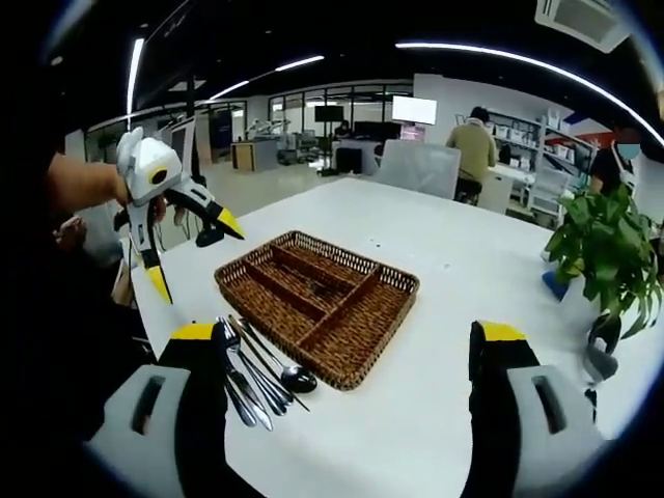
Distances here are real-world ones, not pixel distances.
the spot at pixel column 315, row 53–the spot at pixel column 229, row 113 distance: 336 cm.
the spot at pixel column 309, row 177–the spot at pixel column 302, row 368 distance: 429 cm.
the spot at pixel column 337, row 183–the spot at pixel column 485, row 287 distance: 91 cm.
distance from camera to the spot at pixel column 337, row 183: 117 cm.
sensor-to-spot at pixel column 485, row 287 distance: 47 cm.
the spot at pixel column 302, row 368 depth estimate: 25 cm.
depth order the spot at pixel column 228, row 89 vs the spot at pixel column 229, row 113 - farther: The spot at pixel column 229, row 113.
